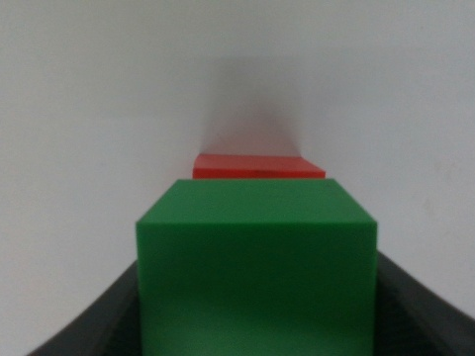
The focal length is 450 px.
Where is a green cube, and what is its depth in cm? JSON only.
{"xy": [257, 246], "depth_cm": 10.2}
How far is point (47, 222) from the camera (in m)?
0.212
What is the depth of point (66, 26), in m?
0.198
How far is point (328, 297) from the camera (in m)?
0.103
